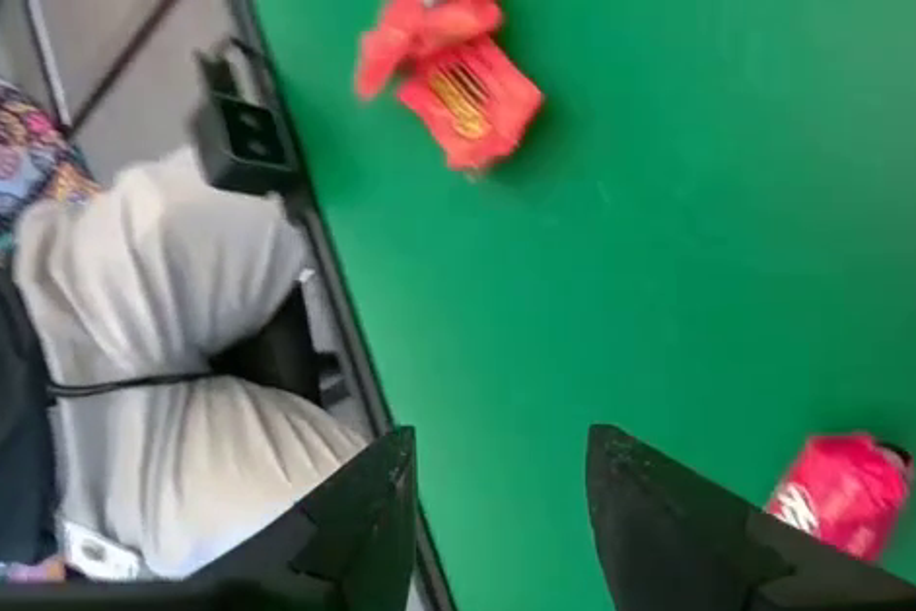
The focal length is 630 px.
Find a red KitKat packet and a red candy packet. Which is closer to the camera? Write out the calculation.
Red KitKat packet: pixel (467, 90), depth ≈ 28.3 cm
Red candy packet: pixel (843, 493), depth ≈ 20.3 cm
Comparison: 20.3 < 28.3
Closer: red candy packet
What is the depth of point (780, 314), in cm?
22.9
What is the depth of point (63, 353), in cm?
69.1
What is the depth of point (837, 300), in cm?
21.8
